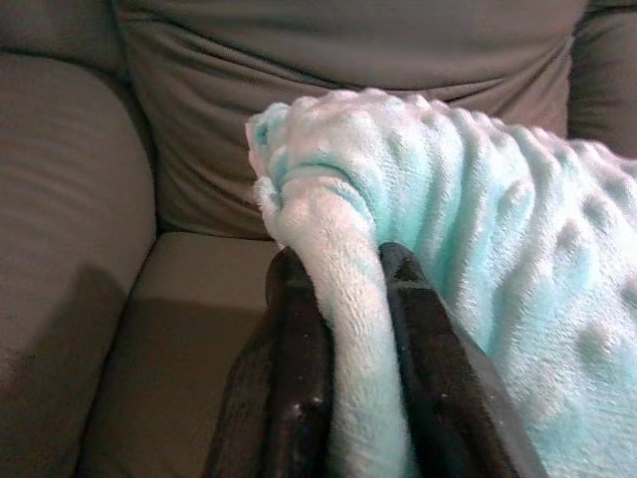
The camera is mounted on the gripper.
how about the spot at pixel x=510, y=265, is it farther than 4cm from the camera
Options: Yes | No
Yes
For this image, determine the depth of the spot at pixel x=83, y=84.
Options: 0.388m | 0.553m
0.388m
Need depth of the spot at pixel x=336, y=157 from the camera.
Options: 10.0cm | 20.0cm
10.0cm
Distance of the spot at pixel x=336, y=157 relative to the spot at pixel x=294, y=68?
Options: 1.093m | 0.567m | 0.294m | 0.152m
0.294m
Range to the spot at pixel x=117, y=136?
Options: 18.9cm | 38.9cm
38.9cm
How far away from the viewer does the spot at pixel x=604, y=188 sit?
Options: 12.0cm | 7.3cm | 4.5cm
12.0cm
